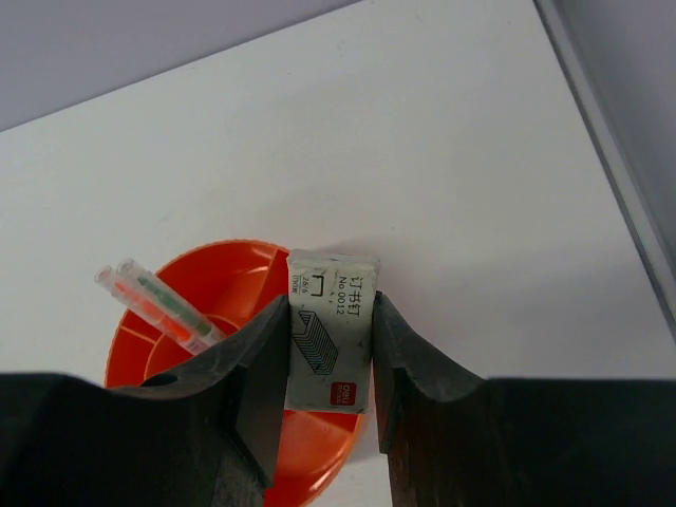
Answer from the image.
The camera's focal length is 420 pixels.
Query: Tell me the distance from the viewpoint to the spot at pixel column 201, row 34.
Result: 35.9 cm
Query: camera to the spot at pixel column 211, row 184 distance pls
Result: 35.2 cm
Query: Work out how far the spot at pixel column 530, row 95 is from the spot at pixel column 609, row 355.
Result: 19.4 cm
Query: Is the spot at pixel column 404, row 331 in front of the spot at pixel column 530, row 95, as seen from the camera?
Result: Yes
Query: what's the real distance the spot at pixel column 185, row 386 to the spot at pixel column 201, row 34
Result: 37.3 cm
